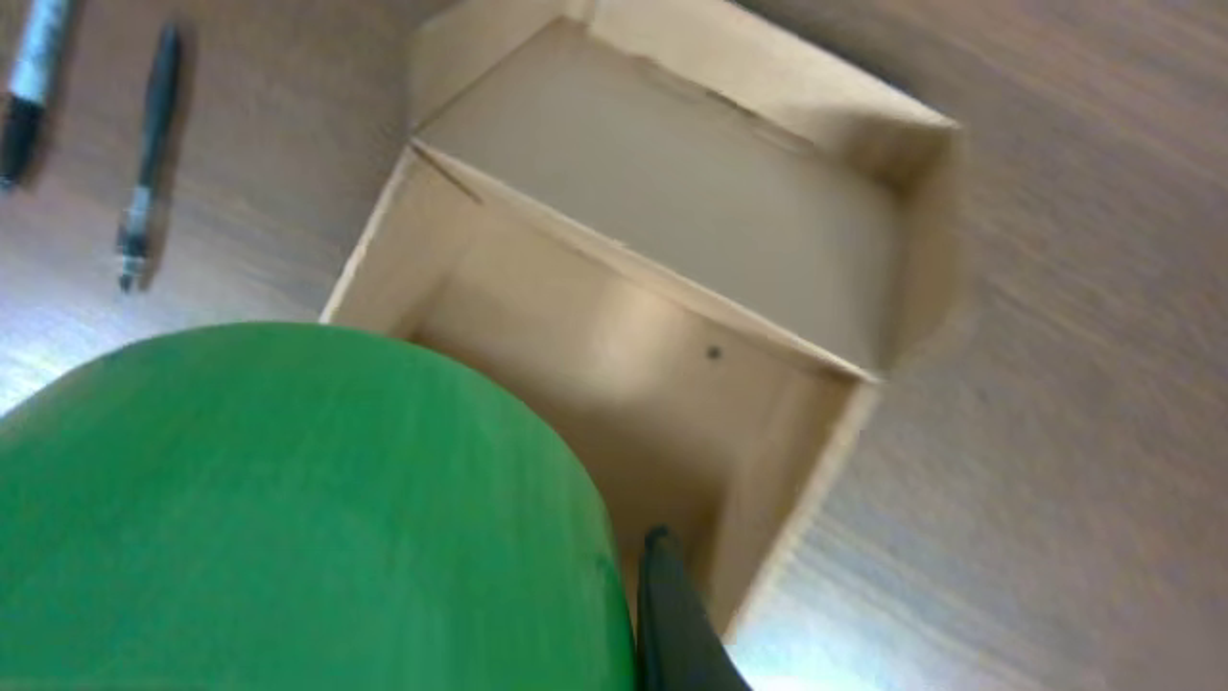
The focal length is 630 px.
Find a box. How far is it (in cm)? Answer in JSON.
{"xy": [659, 238], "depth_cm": 23.1}
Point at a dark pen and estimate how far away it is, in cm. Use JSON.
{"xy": [164, 77], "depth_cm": 32.5}
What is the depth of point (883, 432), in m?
0.322
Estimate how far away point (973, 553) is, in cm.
32.2
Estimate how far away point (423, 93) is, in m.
0.228
